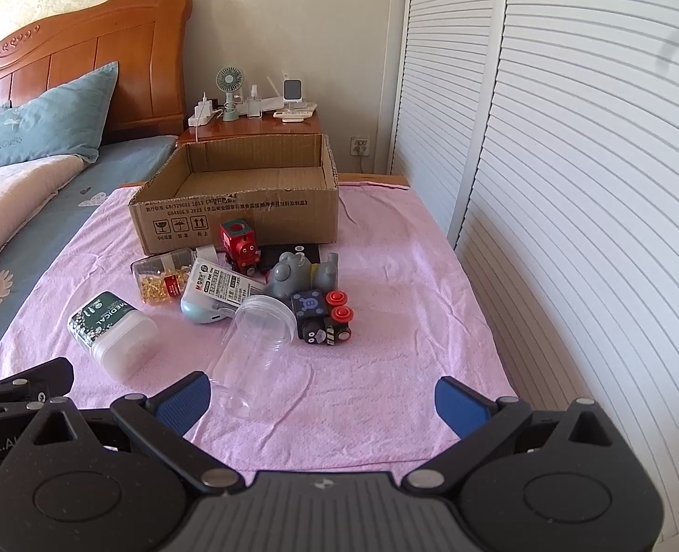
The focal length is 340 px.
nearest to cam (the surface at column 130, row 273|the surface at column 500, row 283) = The surface at column 130, row 273.
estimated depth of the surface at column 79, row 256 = 15.8 inches.
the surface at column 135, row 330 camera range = 10.2 inches.
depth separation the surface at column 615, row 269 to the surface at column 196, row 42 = 29.2 inches.
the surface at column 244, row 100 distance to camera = 46.8 inches.
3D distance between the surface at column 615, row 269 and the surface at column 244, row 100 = 50.8 inches.
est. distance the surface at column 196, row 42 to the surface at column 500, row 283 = 53.9 inches.
